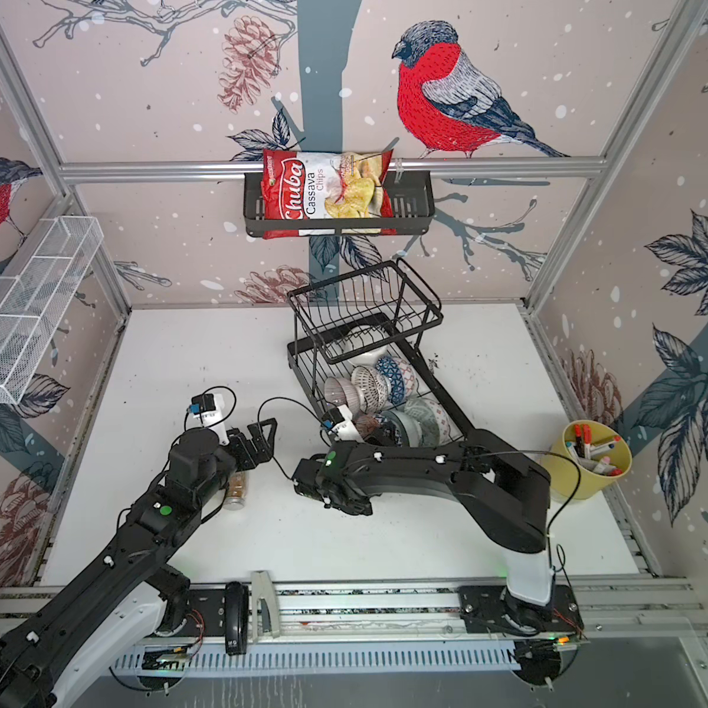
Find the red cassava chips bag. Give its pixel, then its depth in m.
(297, 184), 0.889 m
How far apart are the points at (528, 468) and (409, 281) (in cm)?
51.9
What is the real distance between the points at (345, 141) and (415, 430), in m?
0.640
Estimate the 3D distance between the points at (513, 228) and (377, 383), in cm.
55.9
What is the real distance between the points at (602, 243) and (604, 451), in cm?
47.5
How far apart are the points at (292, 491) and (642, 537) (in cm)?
72.2
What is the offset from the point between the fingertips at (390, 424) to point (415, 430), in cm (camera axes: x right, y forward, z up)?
5.8, 4.1, -2.1
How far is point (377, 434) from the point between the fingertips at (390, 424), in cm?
10.2
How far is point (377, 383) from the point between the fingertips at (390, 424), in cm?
11.2
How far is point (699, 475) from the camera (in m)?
0.745
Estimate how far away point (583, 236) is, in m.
1.054
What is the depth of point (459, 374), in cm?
107.9
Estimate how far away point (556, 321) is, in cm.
117.3
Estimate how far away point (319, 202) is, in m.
0.897
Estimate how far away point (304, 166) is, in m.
0.873
